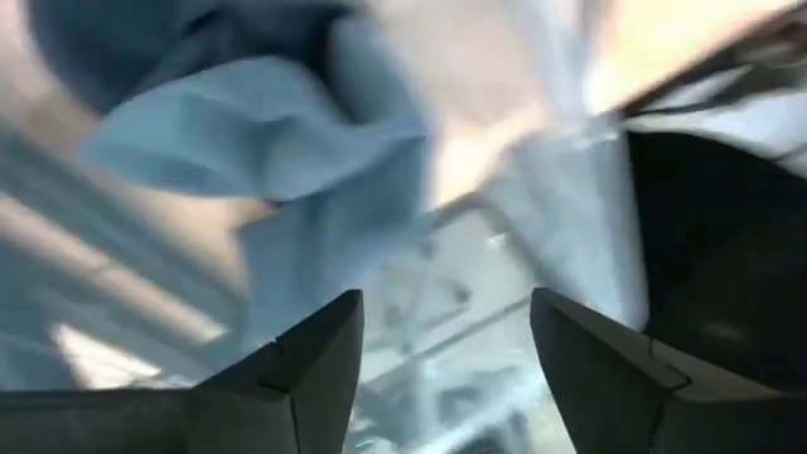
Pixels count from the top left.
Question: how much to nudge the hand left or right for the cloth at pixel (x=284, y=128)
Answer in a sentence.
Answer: I need to move sideways to line up with the cloth at pixel (x=284, y=128), and the move is 67 mm left.

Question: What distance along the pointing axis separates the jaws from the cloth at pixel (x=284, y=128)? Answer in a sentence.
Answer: The forward distance from the fingertips along the gripper's axis to the cloth at pixel (x=284, y=128) is 96 mm.

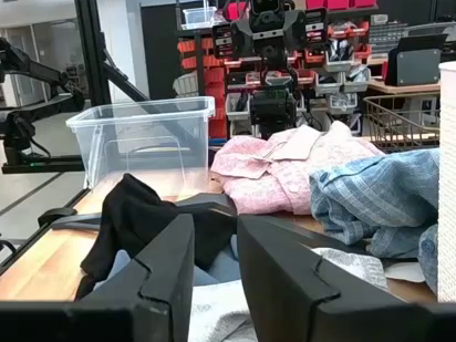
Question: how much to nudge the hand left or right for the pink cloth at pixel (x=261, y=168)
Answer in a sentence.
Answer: I need to move sideways to line up with the pink cloth at pixel (x=261, y=168), and the move is 107 mm right.

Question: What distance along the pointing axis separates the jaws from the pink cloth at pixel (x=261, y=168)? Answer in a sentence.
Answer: The forward distance from the fingertips along the gripper's axis to the pink cloth at pixel (x=261, y=168) is 380 mm.

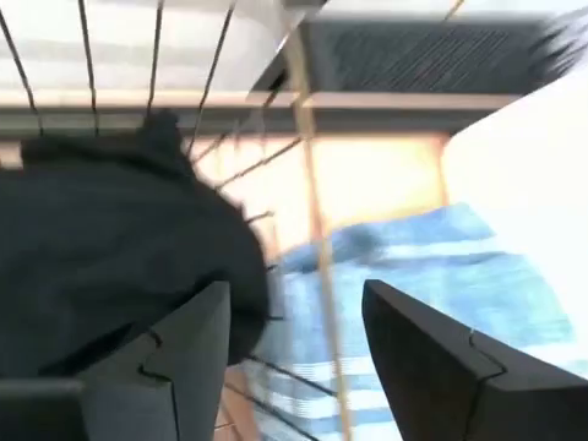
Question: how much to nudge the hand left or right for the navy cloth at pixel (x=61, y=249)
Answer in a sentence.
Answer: I need to move sideways to line up with the navy cloth at pixel (x=61, y=249), and the move is 86 mm left.

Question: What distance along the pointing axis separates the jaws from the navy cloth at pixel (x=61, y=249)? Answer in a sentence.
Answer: The forward distance from the fingertips along the gripper's axis to the navy cloth at pixel (x=61, y=249) is 45 mm.

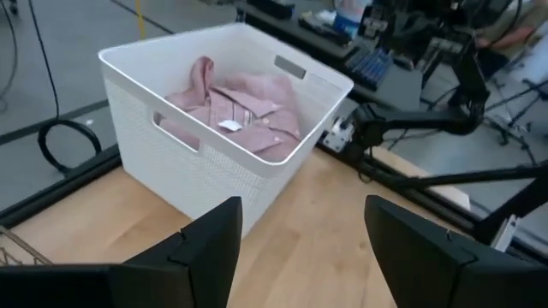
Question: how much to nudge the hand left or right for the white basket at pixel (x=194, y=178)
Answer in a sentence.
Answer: I need to move sideways to line up with the white basket, and the move is 126 mm left.

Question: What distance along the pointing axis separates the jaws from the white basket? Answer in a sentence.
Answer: The forward distance from the fingertips along the gripper's axis to the white basket is 261 mm.

